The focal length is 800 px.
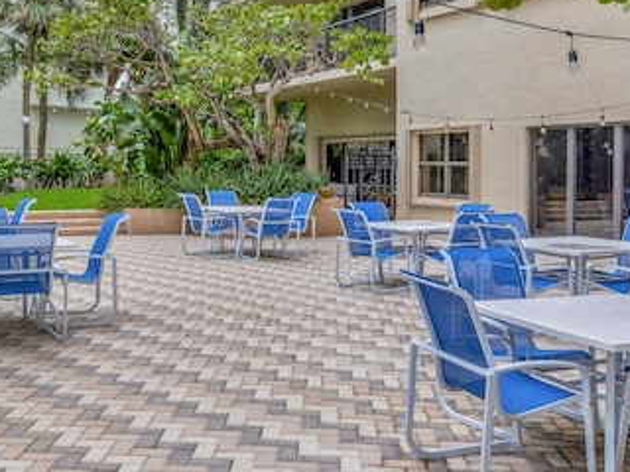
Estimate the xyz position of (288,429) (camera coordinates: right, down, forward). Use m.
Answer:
(-0.16, 1.11, 4.72)

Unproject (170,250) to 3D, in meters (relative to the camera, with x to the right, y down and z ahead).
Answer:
(-2.54, 0.24, 14.04)

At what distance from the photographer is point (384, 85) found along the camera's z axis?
1855 centimetres

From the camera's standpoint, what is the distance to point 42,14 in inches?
1089

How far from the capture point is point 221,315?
824 cm

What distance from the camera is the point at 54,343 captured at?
692 centimetres

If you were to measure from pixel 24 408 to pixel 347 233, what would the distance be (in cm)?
576

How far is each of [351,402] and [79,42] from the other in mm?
13651

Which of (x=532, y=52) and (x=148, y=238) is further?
(x=148, y=238)

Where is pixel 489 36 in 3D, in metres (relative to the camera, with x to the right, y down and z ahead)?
(3.19, -3.67, 14.45)

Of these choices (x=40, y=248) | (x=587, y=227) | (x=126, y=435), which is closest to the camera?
(x=126, y=435)

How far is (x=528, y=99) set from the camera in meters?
13.8

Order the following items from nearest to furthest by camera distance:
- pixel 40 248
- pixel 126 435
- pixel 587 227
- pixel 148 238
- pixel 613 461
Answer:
1. pixel 613 461
2. pixel 126 435
3. pixel 40 248
4. pixel 587 227
5. pixel 148 238

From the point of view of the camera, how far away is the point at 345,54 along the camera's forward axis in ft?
59.4

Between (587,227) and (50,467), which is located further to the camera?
(587,227)

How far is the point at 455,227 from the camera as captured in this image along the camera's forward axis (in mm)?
9104

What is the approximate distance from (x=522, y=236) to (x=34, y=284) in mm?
4969

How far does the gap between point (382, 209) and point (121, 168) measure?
12.5 metres

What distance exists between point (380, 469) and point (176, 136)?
53.7 feet

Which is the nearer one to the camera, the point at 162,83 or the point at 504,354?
the point at 504,354

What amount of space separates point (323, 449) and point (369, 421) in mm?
571

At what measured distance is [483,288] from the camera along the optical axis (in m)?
4.88

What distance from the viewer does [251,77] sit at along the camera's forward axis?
15.7 meters
